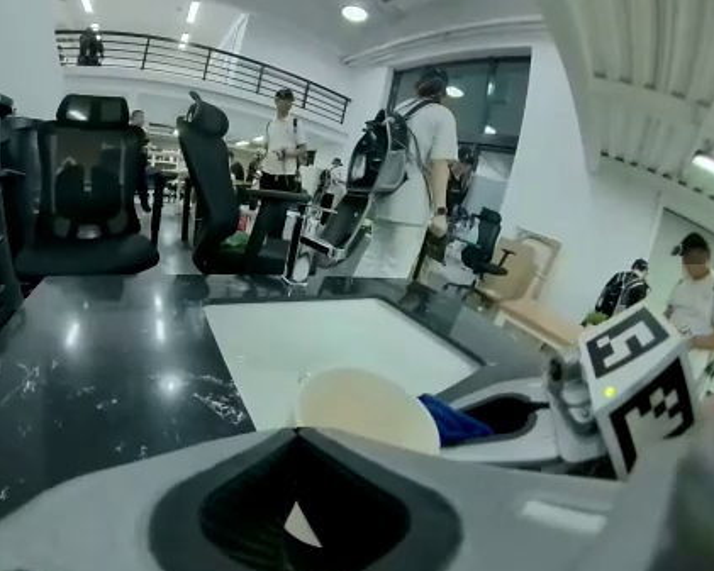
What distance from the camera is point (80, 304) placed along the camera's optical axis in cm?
22.4

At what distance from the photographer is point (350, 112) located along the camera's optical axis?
6.342 metres

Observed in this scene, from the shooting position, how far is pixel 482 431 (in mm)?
178

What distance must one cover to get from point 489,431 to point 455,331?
1.370ft

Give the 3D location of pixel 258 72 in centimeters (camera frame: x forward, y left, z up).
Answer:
(459.9, 191.7, 489.2)

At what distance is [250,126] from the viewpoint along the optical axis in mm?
4910

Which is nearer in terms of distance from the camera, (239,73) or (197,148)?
(197,148)

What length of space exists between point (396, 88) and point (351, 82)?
1.264 m

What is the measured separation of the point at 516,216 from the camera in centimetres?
412.4

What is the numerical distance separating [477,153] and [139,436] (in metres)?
6.081

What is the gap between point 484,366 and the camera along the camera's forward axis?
0.452 metres

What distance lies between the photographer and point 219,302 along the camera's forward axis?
1.234ft

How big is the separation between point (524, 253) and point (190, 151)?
14.694 ft

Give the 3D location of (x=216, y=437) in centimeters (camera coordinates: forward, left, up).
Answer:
(16.2, 10.8, -12.3)

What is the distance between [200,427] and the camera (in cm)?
16.4

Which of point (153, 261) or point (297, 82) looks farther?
point (297, 82)

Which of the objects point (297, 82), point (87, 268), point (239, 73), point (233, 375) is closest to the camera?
point (233, 375)

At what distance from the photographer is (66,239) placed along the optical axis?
2.206 feet

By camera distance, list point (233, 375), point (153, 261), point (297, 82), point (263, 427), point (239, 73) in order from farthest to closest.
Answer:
1. point (297, 82)
2. point (239, 73)
3. point (153, 261)
4. point (233, 375)
5. point (263, 427)

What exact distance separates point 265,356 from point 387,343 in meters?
0.228

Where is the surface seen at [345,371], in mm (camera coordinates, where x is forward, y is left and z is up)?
(144, 6, -50)

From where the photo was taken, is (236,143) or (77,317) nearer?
(77,317)

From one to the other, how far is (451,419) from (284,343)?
9.35 inches
